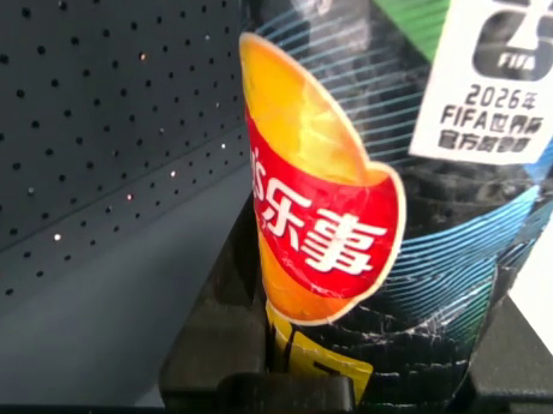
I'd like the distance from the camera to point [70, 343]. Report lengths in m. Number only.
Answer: 0.33
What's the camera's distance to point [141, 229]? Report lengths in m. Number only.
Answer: 0.43
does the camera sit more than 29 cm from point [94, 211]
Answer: Yes.
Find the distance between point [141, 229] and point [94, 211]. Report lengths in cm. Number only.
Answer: 6
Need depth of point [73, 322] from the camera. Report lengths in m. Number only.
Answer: 0.35
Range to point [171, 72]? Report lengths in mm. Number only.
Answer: 381
